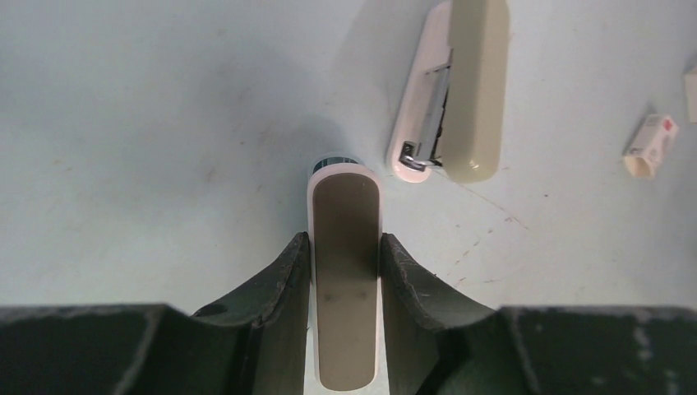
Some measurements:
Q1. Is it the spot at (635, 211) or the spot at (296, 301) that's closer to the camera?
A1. spot at (296, 301)

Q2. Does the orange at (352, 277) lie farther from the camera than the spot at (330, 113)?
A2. no orange in view

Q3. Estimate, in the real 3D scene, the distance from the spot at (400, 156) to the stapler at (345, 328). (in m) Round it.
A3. 0.10

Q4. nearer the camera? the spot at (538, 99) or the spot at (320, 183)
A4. spot at (320, 183)

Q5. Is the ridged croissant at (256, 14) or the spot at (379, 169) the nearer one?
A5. not visible

